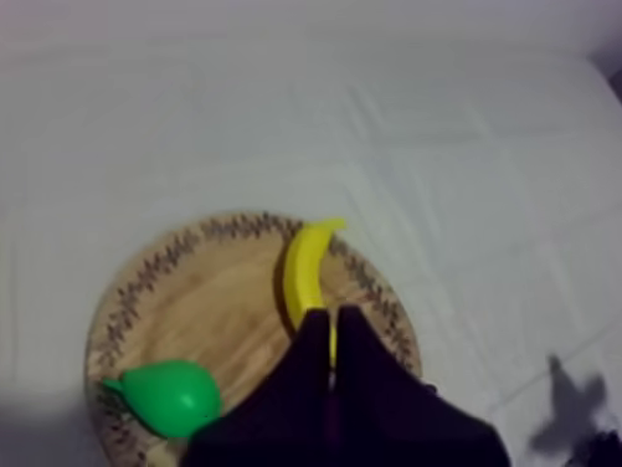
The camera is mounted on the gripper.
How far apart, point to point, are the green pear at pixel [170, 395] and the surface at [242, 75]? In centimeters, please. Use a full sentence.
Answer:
The real-world distance between the green pear at pixel [170, 395] and the surface at [242, 75] is approximately 41 cm.
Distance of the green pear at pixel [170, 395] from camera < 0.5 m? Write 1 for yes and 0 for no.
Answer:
1
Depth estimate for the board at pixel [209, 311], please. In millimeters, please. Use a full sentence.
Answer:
The board at pixel [209, 311] appears at a camera distance of 449 mm.
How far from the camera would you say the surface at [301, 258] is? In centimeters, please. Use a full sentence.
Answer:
Looking through the camera, the surface at [301, 258] is about 46 cm away.
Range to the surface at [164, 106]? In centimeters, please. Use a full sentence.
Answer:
The distance from the camera to the surface at [164, 106] is 53 cm.
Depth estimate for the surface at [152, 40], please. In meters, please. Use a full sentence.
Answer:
The surface at [152, 40] has a depth from the camera of 0.56 m.
